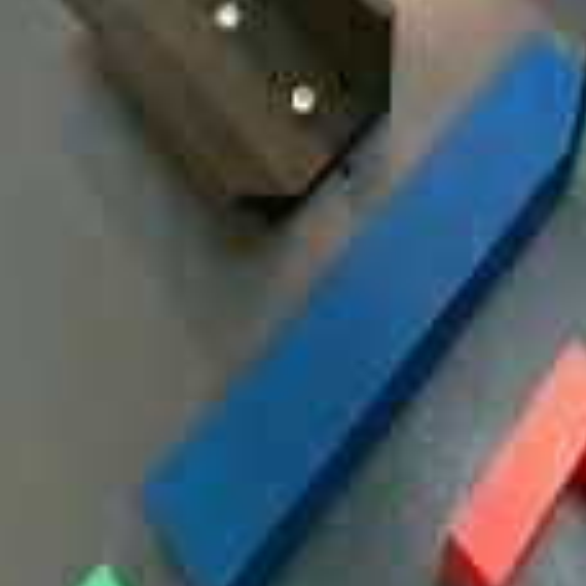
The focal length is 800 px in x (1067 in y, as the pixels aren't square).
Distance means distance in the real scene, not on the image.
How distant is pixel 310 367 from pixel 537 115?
114 millimetres

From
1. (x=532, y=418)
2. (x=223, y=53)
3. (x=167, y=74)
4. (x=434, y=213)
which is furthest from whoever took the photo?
(x=223, y=53)

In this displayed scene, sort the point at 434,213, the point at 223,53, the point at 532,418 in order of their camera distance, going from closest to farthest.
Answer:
the point at 532,418 → the point at 434,213 → the point at 223,53

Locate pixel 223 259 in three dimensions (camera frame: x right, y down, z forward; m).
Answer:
(-0.027, -0.011, 0.329)

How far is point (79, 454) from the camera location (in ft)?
1.00

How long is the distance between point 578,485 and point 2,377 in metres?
0.21

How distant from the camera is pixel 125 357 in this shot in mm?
317

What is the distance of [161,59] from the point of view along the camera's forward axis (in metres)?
0.34

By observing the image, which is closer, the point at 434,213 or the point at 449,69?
the point at 434,213

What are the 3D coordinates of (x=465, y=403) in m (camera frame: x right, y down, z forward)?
(0.064, 0.030, 0.299)

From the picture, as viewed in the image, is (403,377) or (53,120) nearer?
(403,377)

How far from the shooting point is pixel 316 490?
0.876 feet

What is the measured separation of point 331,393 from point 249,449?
29 millimetres

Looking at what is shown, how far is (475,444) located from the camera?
0.29 m

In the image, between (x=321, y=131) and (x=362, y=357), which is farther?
(x=321, y=131)

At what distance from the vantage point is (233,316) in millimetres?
319

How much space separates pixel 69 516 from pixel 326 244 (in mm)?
120

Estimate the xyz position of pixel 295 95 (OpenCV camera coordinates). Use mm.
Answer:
(1, -63, 338)

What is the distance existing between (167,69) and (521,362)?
17.1 centimetres

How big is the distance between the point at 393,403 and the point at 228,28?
0.15m

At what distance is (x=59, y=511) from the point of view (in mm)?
299

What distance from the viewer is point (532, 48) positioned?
12.09 inches

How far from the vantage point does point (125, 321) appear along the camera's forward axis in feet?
1.06
